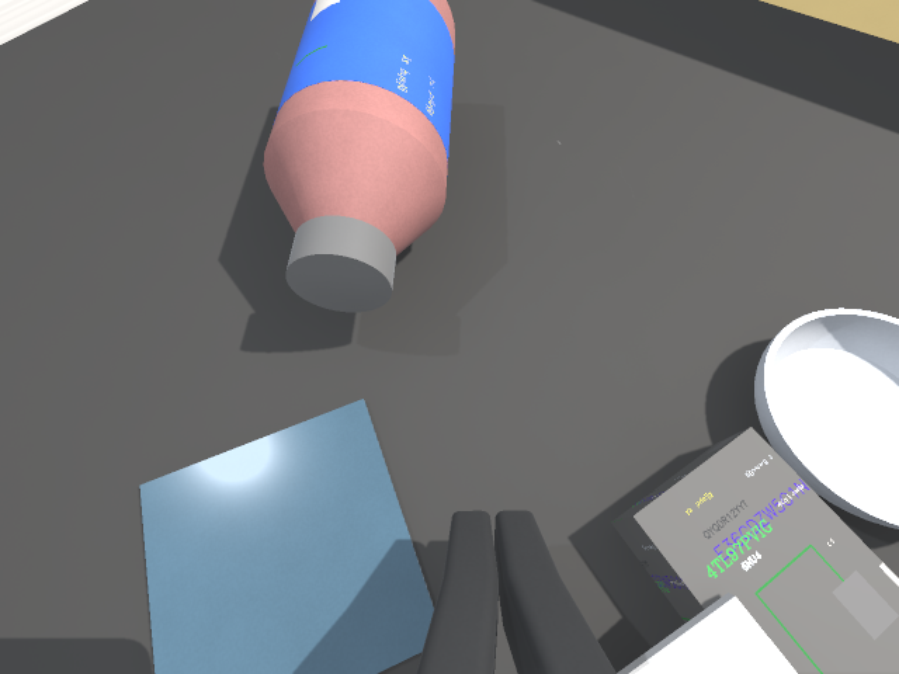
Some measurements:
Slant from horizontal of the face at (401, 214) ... 72 deg
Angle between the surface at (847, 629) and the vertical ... 90 deg
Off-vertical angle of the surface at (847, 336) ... 29 deg
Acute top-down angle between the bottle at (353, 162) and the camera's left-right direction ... 88 deg
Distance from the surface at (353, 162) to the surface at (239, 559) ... 11 centimetres
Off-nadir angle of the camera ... 27 deg
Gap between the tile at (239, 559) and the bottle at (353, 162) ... 3 centimetres
